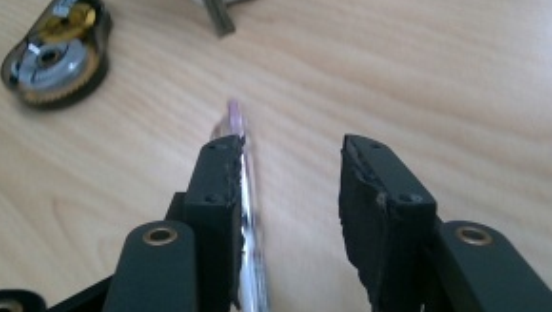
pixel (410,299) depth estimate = 79mm
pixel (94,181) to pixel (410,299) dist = 134mm
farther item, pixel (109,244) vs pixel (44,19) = pixel (44,19)
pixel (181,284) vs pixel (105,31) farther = pixel (105,31)
